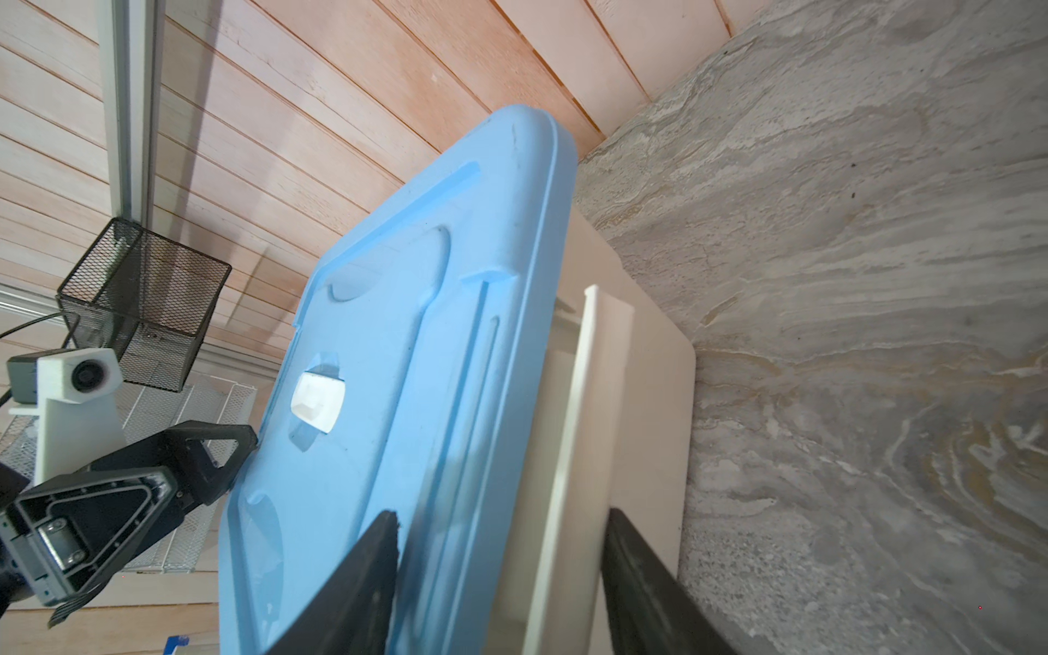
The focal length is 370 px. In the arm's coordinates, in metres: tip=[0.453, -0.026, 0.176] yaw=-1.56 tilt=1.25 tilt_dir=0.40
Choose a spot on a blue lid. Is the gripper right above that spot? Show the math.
Blue lid: pixel (423, 317)
Spot straight below the gripper: (494, 529)
Gap right in the image: about -0.022 m
Gap up in the image: about 0.067 m
Image right, in the arm's axes = (cos(yaw), sin(yaw)) = (cos(-1.56), sin(-1.56)) = (0.011, -1.000)
Image up, in the arm's axes = (-sin(yaw), cos(yaw)) = (1.000, 0.011)
Move = gap right * image right + gap up * image up = -0.022 * (0.011, -1.000) + 0.067 * (1.000, 0.011) = (0.067, 0.023) m
New position = tip + move = (0.453, -0.026) + (0.067, 0.023) = (0.520, -0.003) m
Length of the move = sqrt(0.067^2 + 0.023^2) = 0.071 m
Lined up (within 0.02 m)? 0.071 >= 0.02, so no
